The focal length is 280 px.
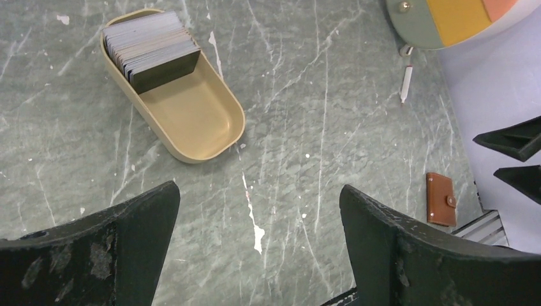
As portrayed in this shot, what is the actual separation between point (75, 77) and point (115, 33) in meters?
0.077

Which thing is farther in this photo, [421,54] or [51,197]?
[421,54]

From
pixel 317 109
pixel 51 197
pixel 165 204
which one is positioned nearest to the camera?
pixel 165 204

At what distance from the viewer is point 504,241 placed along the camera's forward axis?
685 millimetres

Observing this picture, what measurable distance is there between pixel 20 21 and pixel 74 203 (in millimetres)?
208

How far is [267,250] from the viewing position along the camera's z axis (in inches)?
15.13

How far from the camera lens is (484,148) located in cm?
68.3

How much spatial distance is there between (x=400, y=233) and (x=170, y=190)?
0.104 metres

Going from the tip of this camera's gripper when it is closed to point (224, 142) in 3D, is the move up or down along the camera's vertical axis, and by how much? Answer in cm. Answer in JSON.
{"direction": "up", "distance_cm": 3.4}

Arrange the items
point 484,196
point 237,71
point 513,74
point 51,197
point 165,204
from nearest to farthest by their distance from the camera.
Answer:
point 165,204, point 51,197, point 237,71, point 513,74, point 484,196

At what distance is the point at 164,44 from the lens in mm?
307

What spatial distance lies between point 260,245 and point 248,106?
7.96 inches

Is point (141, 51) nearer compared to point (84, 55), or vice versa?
point (141, 51)

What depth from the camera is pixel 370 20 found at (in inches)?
23.39

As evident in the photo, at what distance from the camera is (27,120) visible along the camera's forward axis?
0.285m

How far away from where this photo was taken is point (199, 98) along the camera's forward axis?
0.372 m

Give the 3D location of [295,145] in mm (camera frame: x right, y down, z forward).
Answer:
(41, -16, 440)

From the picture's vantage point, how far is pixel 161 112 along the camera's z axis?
0.346 metres

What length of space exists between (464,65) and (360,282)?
79.8 centimetres

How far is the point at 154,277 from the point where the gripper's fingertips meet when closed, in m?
0.064

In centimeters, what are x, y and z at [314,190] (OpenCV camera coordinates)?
(7.1, 5.7, 44.0)

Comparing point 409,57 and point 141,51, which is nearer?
point 141,51

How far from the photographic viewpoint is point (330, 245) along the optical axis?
0.435 meters

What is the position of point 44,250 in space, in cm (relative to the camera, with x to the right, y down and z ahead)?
(-5.1, 2.2, 6.1)

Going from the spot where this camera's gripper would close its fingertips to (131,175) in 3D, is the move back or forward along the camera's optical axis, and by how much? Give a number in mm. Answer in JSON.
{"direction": "forward", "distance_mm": 173}

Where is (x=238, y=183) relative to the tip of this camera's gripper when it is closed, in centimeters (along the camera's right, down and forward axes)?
(-3.7, 2.2, 23.3)
